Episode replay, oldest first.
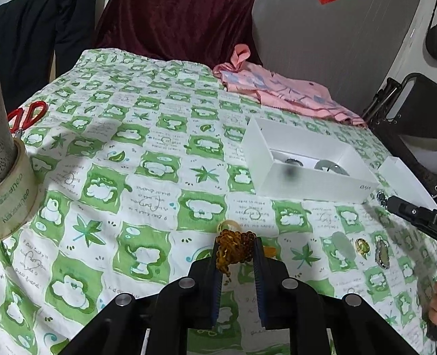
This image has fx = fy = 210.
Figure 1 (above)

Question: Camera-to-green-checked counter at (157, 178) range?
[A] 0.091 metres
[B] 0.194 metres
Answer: B

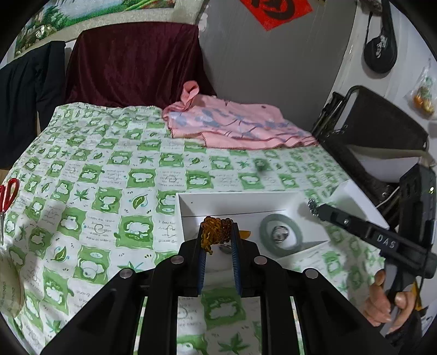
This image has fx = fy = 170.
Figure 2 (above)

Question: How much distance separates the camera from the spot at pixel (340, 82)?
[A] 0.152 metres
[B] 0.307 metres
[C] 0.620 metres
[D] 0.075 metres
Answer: C

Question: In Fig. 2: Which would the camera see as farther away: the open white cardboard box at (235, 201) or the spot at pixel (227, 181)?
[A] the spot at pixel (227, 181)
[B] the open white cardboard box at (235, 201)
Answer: A

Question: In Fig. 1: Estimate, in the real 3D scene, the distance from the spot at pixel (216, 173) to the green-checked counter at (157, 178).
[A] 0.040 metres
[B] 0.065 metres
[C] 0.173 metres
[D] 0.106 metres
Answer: B

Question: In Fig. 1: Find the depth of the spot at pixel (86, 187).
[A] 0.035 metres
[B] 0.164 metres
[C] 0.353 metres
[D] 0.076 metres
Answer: B

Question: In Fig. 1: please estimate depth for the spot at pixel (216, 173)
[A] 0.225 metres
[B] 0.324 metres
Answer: A

